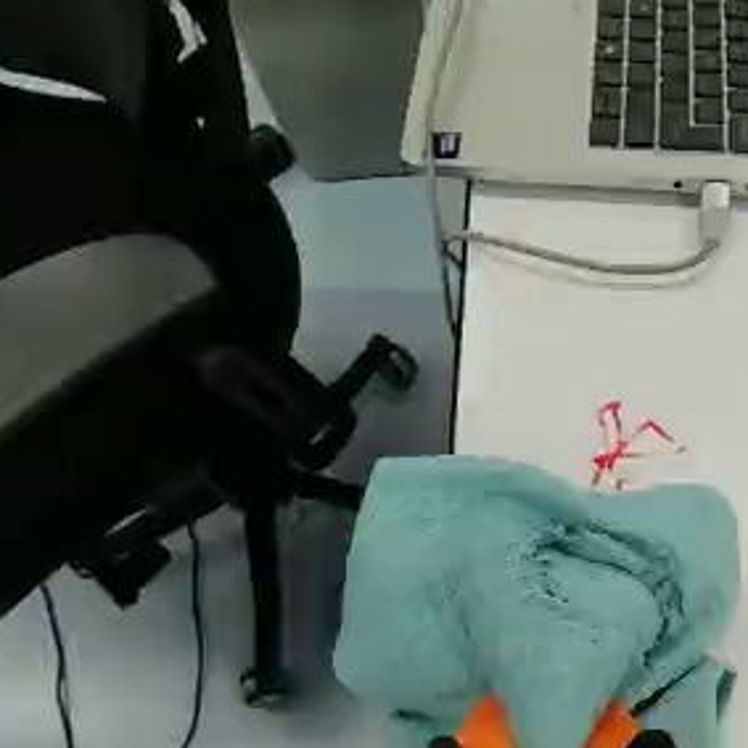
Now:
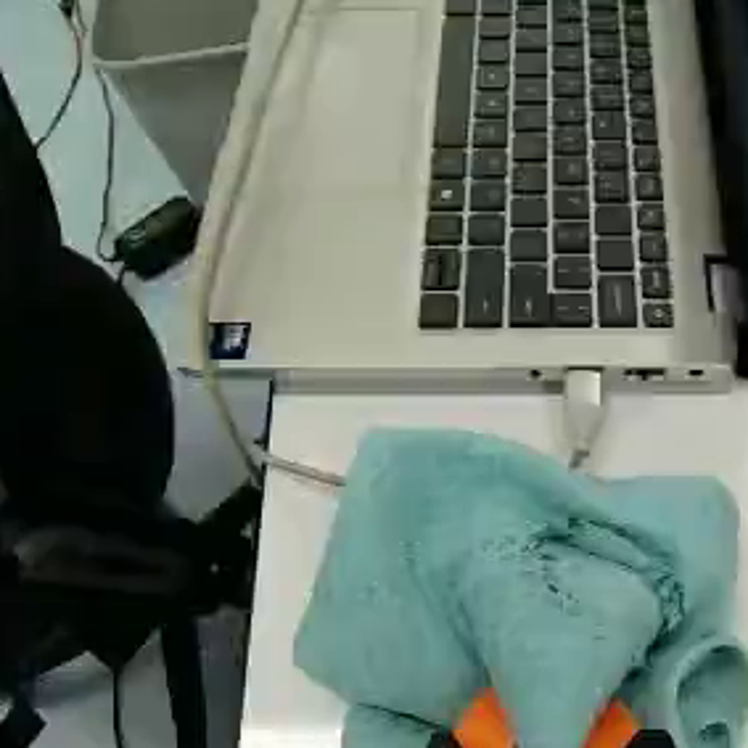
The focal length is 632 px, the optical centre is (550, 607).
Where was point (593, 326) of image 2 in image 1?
[725, 150]
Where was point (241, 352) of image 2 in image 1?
[454, 154]
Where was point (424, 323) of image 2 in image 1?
[593, 141]
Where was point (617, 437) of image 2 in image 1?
[738, 239]
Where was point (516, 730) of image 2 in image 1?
moved
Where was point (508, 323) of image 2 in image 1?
[659, 145]
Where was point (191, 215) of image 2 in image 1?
[277, 141]
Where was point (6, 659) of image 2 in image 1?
[155, 480]
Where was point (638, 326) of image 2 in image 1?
out of view
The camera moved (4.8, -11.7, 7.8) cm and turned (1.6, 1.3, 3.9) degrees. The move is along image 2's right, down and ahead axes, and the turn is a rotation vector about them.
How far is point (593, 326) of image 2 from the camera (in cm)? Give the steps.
Match in image 1: (725, 150)
Lens distortion: small
Without the rotation = (725, 150) rotated by (-1.6, -1.3, -3.9) degrees = (676, 169)
Disparity in y = 169 - 326 = -157 px
Pixels from centre = 169 - 607 = -438 px
Depth = (focal length × move down - pixels from centre × move ahead) / disparity = (632 × (-11.7) - (-438) × 7.8) / (-157) = (-7394.4 - (-3416.4)) / (-157) = -3978 / (-157) = 25.3 cm
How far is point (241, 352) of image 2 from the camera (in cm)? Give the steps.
Match in image 1: (454, 154)
Lens distortion: small
Without the rotation = (454, 154) rotated by (-1.6, -1.3, -3.9) degrees = (412, 186)
Disparity in x = 412 - 241 = 171 px
Pixels from centre = 412 - 550 = -138 px
Depth = (focal length × move right - pixels from centre × move ahead) / disparity = (632 × 4.8 - (-138) × 7.8) / 171 = (3033.6 - (-1076.4)) / 171 = 4110 / 171 = 24.0 cm
